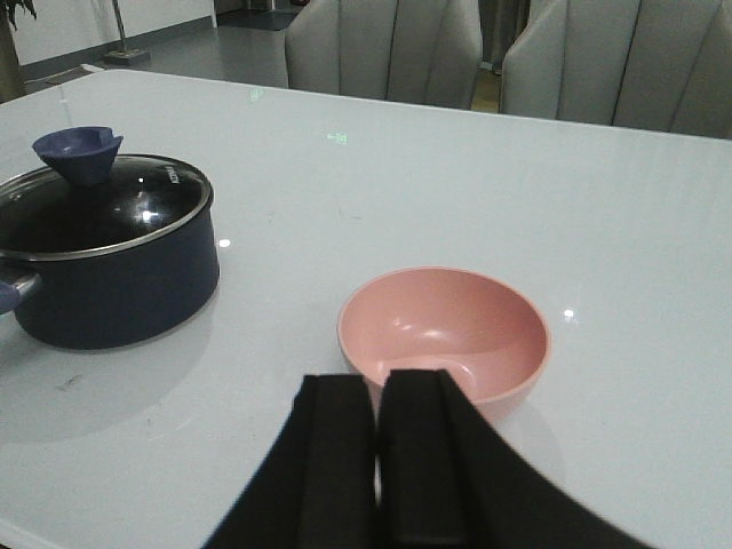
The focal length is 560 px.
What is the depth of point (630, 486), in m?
0.325
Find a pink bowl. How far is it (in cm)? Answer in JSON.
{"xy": [455, 320], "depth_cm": 41.3}
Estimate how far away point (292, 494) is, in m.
0.078
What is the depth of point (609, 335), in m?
0.436
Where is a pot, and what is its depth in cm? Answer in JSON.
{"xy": [108, 262], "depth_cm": 37.9}
